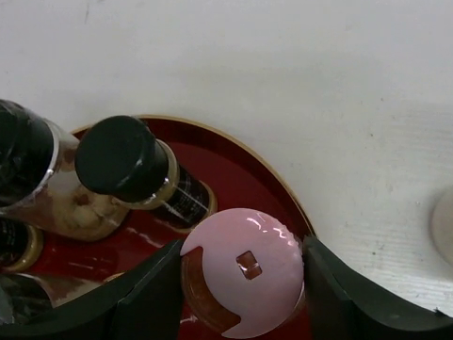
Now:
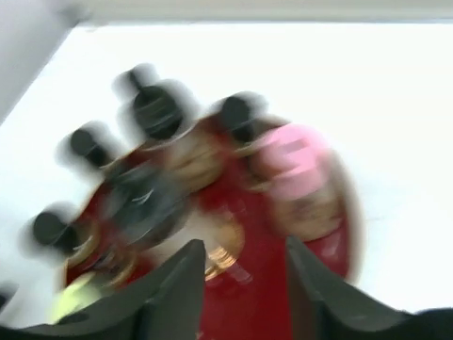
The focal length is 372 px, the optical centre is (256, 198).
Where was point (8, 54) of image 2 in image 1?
out of view
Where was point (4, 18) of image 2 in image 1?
out of view
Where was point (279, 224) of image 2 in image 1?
hidden
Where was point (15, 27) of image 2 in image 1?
out of view
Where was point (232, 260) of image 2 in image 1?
out of view
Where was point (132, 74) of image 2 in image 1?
out of view
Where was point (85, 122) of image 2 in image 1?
out of view
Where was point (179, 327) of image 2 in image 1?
on the gripper
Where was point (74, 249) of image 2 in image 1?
out of view
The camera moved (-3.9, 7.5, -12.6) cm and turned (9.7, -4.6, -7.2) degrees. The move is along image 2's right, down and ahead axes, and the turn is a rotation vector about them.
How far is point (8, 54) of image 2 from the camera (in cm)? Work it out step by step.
In image 1: out of view, so can't triangulate
Depth by eye: about 63.5 cm
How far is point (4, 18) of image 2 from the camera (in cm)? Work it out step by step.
In image 1: out of view, so can't triangulate
Depth by eye: about 61.9 cm
